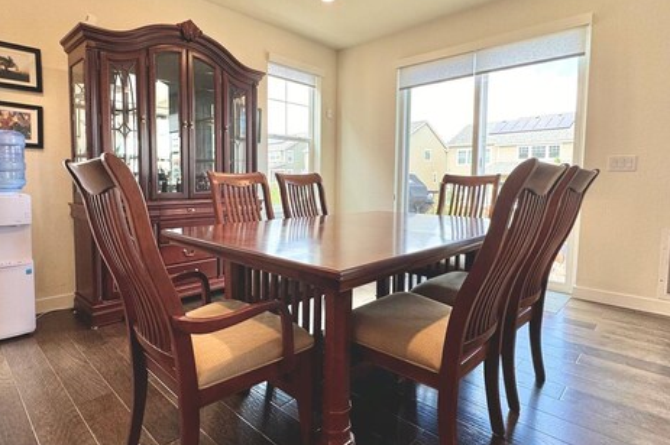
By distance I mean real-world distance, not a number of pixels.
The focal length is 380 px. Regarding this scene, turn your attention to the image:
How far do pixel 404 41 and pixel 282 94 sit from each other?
1.44 meters

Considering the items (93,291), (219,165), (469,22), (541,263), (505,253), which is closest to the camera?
(505,253)

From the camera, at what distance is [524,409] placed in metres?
1.75

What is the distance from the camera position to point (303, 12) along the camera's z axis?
12.0 feet

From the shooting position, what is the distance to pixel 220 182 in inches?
84.3

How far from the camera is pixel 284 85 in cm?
426

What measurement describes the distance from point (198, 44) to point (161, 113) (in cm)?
61

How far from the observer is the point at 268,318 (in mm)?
1406

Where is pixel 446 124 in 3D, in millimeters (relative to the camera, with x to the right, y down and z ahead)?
(1146, -1031, 4108)

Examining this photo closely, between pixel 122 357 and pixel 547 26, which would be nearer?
pixel 122 357

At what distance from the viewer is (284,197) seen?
2.43m

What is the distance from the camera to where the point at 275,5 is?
11.4 feet

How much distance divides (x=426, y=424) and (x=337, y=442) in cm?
45

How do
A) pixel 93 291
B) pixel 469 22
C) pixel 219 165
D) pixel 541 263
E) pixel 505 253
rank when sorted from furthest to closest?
pixel 469 22 → pixel 219 165 → pixel 93 291 → pixel 541 263 → pixel 505 253

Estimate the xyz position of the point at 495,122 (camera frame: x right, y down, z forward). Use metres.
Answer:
(1.51, -0.97, 3.79)

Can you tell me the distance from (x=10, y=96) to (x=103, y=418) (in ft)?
7.31

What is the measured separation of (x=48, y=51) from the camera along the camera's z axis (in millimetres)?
2479

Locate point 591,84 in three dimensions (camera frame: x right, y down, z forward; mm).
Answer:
(2013, -1104, 3213)

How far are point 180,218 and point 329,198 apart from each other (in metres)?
2.47

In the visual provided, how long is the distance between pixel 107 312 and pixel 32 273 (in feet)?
1.67

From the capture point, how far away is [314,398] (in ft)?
5.03

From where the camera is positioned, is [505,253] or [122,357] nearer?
[505,253]

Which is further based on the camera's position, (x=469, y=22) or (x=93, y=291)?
(x=469, y=22)
